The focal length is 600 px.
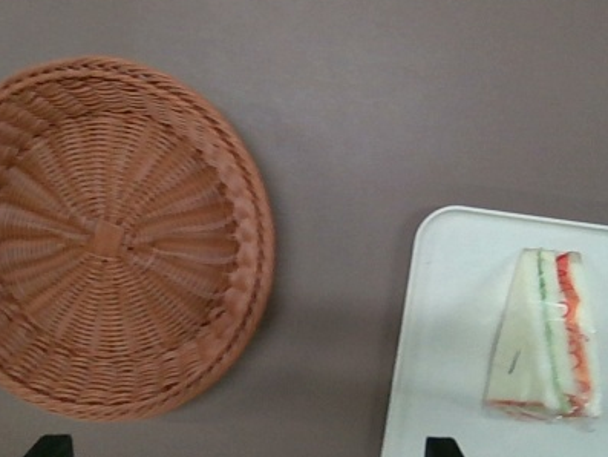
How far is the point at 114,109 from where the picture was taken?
0.503 m

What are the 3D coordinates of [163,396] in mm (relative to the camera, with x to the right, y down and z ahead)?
(-115, 137, 477)

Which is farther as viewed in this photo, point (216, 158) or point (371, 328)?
point (371, 328)

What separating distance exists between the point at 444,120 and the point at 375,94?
6.2 centimetres

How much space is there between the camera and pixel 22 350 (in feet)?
1.665

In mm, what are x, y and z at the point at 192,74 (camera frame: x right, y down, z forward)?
(-96, -131, 514)

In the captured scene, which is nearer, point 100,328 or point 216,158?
point 216,158

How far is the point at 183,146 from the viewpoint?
1.655ft

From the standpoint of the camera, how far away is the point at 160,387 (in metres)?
0.492

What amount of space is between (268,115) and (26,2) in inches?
9.17

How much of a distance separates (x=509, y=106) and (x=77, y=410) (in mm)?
440

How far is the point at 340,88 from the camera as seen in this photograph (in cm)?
50.8

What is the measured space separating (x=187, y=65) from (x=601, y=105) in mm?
348

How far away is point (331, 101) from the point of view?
50.9 cm

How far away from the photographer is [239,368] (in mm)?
527

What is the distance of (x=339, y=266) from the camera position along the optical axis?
20.36 inches

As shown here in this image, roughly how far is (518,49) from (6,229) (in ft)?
1.522

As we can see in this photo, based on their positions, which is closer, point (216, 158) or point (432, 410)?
point (216, 158)

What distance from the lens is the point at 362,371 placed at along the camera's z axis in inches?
20.54

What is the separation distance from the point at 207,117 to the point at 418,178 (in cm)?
18.4

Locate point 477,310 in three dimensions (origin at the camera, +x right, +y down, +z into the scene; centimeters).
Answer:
(14.9, 7.1, 51.1)
